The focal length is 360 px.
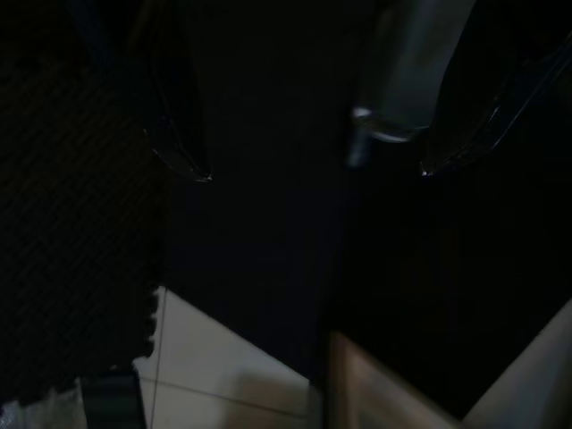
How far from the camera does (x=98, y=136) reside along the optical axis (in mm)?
580

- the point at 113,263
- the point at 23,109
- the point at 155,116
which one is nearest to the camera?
the point at 155,116

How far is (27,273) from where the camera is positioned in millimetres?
539

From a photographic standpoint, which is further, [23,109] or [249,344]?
[249,344]

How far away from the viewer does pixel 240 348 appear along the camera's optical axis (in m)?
0.75

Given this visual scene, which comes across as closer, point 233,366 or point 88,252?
point 88,252

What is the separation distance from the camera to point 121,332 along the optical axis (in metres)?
0.69

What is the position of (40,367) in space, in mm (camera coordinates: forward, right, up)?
(585, -409, -245)

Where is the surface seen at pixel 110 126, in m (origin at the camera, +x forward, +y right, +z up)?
(0.591, -0.295, 0.159)

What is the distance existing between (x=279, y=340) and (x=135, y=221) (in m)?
0.37

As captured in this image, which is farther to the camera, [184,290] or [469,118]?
[184,290]

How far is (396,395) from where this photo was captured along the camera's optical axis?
0.64 m

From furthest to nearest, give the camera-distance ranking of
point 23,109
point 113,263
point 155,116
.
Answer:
point 113,263
point 23,109
point 155,116

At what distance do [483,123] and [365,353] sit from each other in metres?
0.66

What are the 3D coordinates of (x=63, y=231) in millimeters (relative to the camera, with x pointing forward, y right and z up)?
(563, -355, -16)

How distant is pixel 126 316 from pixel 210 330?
6.62 inches

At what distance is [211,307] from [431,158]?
689mm

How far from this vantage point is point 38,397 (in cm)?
59.4

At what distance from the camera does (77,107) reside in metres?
0.55

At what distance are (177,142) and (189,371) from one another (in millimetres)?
785

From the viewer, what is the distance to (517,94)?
0.225ft

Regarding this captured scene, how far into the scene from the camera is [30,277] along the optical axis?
1.781 ft

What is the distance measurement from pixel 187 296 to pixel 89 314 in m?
0.18
